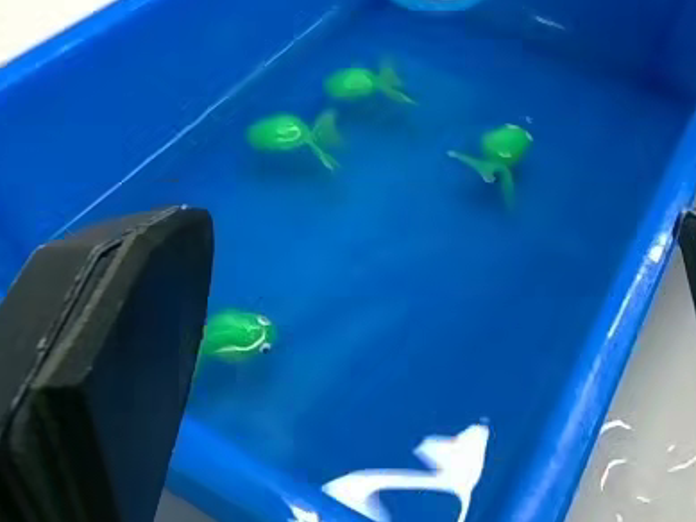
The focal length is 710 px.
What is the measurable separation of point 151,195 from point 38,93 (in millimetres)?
55

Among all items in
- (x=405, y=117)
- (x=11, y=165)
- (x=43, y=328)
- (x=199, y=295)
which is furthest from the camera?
(x=405, y=117)

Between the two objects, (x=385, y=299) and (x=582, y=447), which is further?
(x=385, y=299)

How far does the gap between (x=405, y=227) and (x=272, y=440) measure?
3.61 inches

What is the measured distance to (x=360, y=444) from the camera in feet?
0.653

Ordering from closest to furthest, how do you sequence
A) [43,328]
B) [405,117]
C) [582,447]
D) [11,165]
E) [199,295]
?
[43,328]
[199,295]
[582,447]
[11,165]
[405,117]

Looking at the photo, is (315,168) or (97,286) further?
(315,168)

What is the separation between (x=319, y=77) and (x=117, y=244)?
24.0 centimetres

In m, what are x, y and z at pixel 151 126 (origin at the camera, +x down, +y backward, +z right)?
(-0.049, -0.261, -0.071)

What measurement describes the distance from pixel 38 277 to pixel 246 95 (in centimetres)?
23.3

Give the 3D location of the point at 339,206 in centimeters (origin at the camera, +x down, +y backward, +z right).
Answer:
(-2.0, -26.0, -0.4)

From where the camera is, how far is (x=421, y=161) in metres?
0.272

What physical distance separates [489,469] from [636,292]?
0.215 ft

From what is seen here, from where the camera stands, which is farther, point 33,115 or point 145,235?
point 33,115

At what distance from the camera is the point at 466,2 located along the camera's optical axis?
0.267m

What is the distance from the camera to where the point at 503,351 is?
0.715 ft

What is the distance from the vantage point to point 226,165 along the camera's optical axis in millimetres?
272

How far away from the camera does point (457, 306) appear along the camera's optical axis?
0.230 meters

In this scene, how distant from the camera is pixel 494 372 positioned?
212 mm

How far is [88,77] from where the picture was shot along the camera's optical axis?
23.0cm

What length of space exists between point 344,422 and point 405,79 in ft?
0.526

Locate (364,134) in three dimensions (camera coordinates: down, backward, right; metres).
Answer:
(-0.050, -0.281, 0.006)

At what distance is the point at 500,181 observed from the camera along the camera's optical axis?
26.6 centimetres
